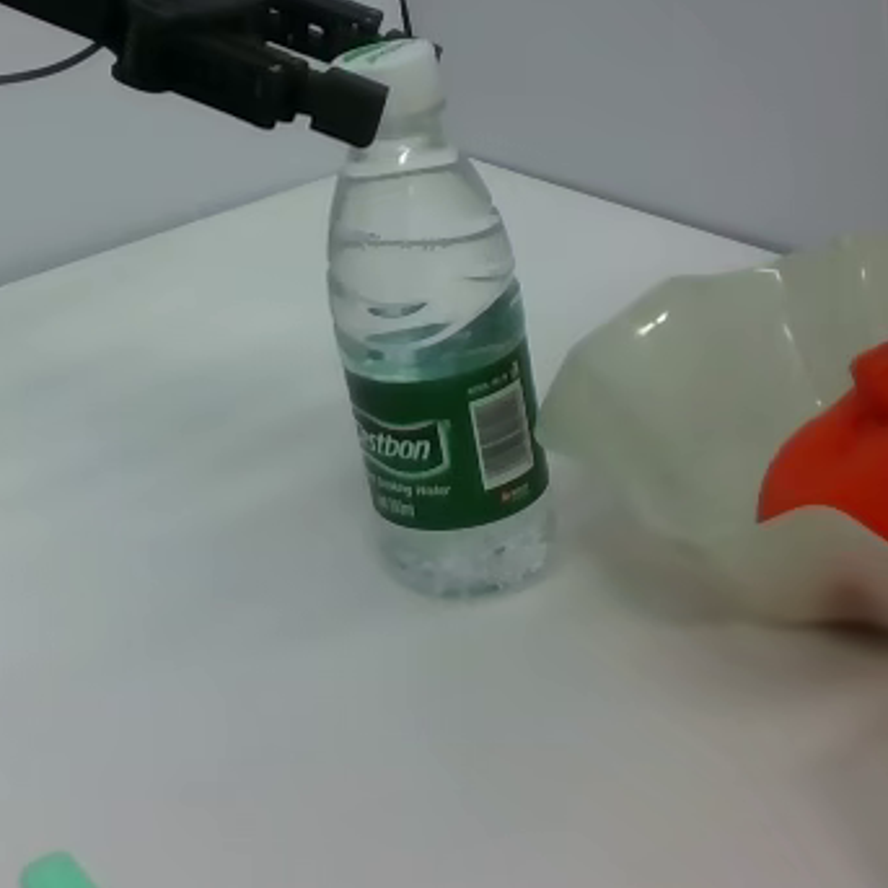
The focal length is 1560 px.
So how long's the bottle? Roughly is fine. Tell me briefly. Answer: close to 0.18 meters
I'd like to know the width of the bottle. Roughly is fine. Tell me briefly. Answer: Close to 0.06 meters.
